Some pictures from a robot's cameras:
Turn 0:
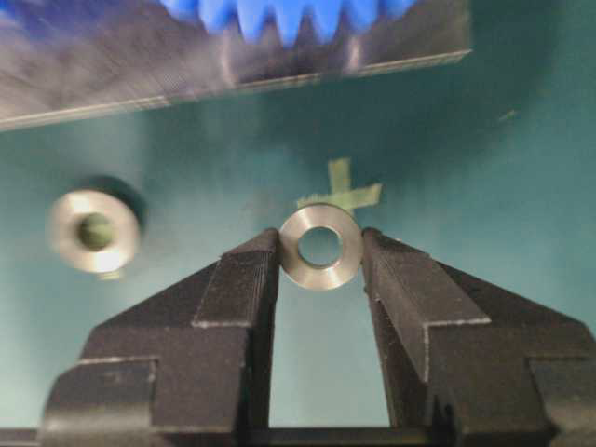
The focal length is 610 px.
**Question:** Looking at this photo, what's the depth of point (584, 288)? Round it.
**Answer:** Roughly 19 cm.

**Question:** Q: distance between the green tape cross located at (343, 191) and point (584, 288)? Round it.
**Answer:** Roughly 8 cm.

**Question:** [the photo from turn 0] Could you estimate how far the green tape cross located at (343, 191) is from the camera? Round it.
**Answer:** Roughly 17 cm.

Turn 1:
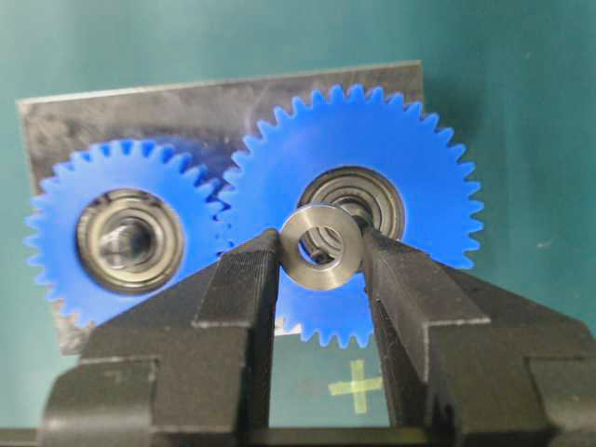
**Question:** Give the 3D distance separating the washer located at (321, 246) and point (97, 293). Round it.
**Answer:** Roughly 7 cm.

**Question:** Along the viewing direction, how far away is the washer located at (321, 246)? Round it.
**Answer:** Roughly 19 cm.

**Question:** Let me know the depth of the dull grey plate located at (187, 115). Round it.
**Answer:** Roughly 22 cm.

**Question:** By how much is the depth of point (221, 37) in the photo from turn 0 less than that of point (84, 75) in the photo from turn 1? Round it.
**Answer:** 11 cm.

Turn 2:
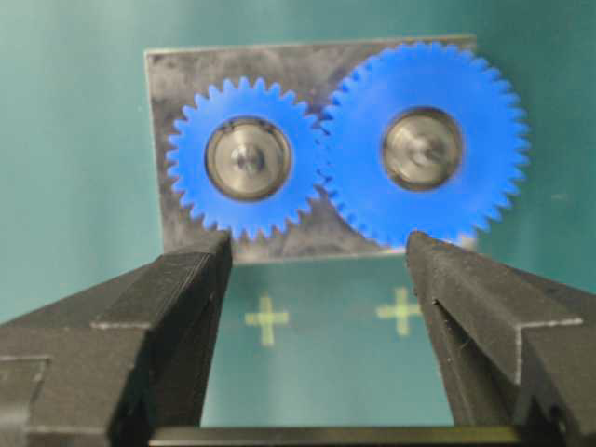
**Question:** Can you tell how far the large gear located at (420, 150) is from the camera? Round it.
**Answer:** Roughly 23 cm.

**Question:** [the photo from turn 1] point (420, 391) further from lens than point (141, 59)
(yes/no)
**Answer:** No.

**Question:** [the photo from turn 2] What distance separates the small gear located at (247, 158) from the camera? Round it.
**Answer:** Roughly 23 cm.

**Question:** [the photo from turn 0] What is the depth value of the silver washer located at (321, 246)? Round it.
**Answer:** Roughly 18 cm.

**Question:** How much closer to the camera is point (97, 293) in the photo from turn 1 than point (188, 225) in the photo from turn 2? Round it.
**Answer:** 9 cm.

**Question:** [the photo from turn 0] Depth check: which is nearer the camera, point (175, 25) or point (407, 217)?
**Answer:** Point (175, 25).

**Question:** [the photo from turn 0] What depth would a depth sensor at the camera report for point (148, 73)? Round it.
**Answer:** Roughly 14 cm.

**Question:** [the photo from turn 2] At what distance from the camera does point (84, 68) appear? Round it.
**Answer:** Roughly 29 cm.

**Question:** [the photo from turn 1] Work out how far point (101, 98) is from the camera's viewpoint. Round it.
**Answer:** Roughly 22 cm.

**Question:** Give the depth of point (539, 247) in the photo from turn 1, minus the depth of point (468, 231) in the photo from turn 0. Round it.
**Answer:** 8 cm.

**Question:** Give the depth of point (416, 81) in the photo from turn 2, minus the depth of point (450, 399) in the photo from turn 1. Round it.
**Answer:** 15 cm.

